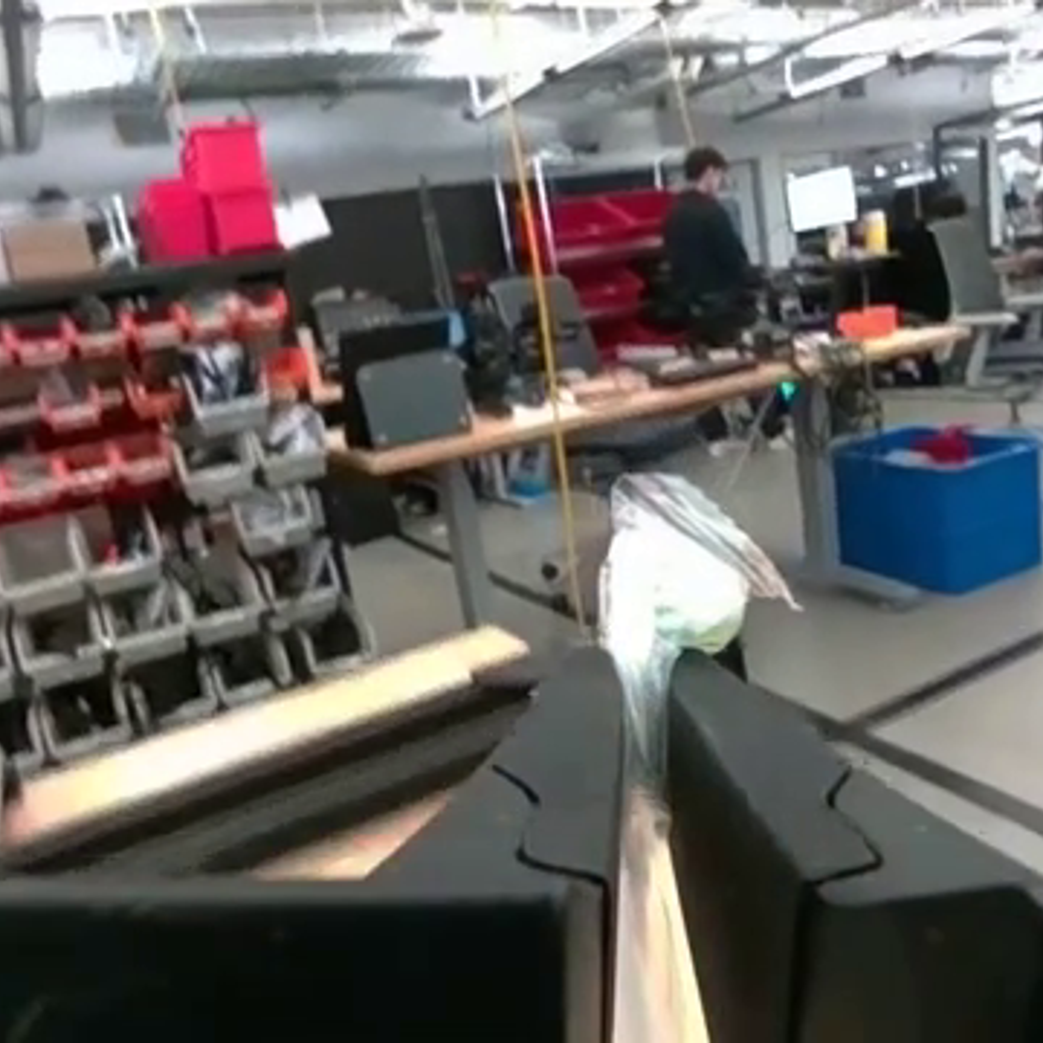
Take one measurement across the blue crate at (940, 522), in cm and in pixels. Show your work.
Real size ≈ 58.7 cm
Opposite edges: (838, 509), (1041, 509)
Apparent size = 1041 − 838 = 203 px
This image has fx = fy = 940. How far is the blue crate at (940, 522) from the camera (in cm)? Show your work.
Depth = focal length × real size ÷ apparent size = 940 × 58.7 ÷ 203 = 271.8 cm
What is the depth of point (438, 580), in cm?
350.3
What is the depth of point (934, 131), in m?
5.186
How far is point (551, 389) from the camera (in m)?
2.230
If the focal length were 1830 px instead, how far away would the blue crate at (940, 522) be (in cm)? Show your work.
Depth = focal length × real size ÷ apparent size = 1830 × 58.7 ÷ 203 = 529.2 cm
